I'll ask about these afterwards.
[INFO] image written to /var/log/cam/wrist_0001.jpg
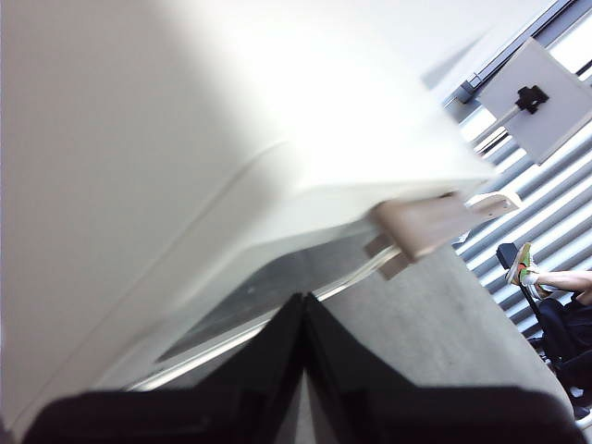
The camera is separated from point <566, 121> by 1.110 m.
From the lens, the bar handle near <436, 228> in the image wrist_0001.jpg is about 0.188 m away.
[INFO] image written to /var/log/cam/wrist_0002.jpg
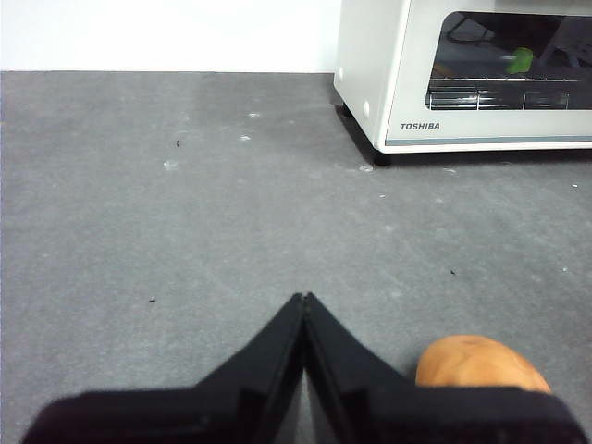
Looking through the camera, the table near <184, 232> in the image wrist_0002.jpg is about 0.349 m away.
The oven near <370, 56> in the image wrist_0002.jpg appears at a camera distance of 0.436 m.
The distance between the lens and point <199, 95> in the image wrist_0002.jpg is 0.613 m.
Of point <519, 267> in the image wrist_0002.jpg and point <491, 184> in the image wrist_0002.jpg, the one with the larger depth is point <491, 184> in the image wrist_0002.jpg.
